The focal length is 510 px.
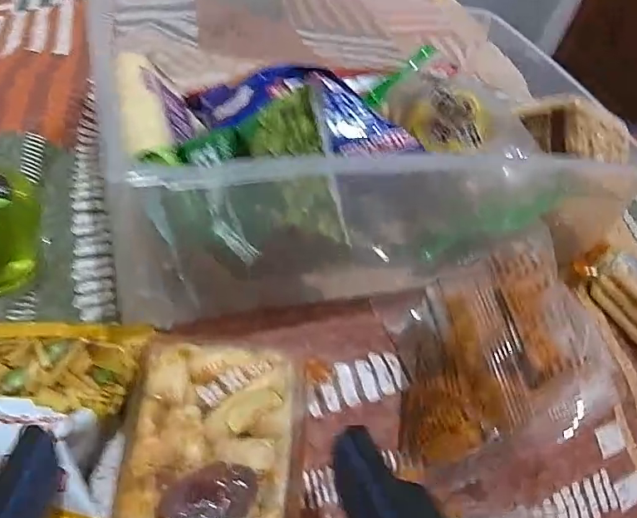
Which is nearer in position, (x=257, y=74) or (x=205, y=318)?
(x=205, y=318)

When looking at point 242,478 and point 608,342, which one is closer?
point 242,478

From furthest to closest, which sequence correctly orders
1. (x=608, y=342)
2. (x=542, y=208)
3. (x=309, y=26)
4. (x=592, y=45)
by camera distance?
(x=592, y=45) > (x=309, y=26) > (x=608, y=342) > (x=542, y=208)

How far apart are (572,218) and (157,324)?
18.8 centimetres

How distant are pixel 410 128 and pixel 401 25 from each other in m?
0.104

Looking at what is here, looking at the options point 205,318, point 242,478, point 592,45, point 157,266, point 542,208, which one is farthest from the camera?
point 592,45

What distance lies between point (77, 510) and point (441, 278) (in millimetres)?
135

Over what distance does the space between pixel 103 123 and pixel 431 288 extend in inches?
4.64

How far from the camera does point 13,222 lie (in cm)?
15.9

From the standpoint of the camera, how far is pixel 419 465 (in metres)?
0.154

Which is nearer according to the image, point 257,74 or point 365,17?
point 257,74

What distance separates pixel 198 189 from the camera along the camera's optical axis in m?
0.127

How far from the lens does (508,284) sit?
0.155 metres

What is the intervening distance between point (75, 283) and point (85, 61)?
0.206 meters

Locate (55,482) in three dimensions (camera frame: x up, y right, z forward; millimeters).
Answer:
(-48, -54, 90)

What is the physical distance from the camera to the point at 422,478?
153 millimetres

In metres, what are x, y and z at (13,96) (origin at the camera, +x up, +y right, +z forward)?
(0.096, -0.165, 0.240)

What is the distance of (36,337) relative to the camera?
0.466ft

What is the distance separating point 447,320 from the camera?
0.164 meters

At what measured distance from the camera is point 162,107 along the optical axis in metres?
0.198

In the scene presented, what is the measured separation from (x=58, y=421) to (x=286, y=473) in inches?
2.48

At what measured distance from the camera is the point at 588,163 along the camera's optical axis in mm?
190

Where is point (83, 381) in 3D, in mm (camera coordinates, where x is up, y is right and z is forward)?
(-35, -68, 134)
